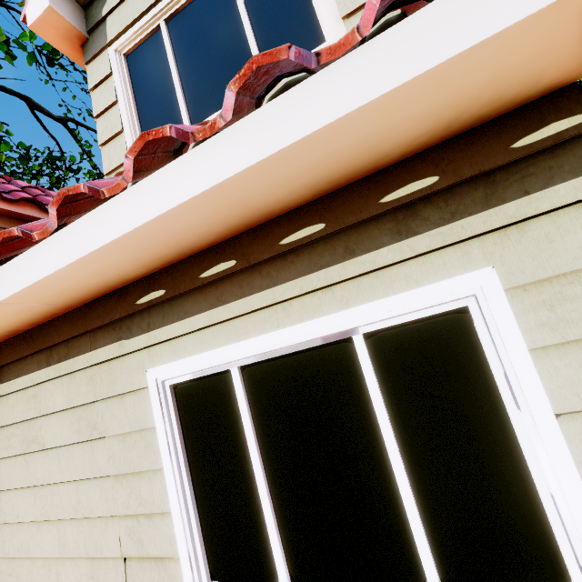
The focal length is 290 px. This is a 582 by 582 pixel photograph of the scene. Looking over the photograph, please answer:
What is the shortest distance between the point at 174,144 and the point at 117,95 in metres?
1.09

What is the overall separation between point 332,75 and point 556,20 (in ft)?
2.12

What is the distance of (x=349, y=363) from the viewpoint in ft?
4.81

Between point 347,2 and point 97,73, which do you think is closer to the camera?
point 347,2

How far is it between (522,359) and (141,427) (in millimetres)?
2103

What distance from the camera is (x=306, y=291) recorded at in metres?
1.51

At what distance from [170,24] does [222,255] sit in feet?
5.81

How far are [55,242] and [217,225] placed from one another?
2.84 ft

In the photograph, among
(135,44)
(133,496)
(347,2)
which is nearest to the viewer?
(347,2)

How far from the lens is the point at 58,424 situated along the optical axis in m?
2.20

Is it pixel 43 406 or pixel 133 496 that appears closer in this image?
pixel 133 496

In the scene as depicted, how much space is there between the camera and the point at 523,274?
117 centimetres

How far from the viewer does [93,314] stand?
2119 millimetres

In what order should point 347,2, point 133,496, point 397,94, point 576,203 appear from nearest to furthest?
point 397,94
point 576,203
point 347,2
point 133,496

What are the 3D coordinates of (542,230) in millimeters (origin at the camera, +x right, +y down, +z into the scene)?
(1005, -242, 1163)

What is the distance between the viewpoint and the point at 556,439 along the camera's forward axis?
43.3 inches

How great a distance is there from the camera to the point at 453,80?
0.96m

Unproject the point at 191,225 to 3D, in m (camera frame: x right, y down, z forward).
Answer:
(-0.49, -0.33, 1.44)

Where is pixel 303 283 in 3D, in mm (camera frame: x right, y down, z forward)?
(64, -40, 1521)

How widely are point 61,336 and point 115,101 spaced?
1812 mm

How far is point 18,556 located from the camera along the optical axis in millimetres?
2264

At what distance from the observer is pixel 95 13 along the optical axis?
2299mm

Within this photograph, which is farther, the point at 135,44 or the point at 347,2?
the point at 135,44
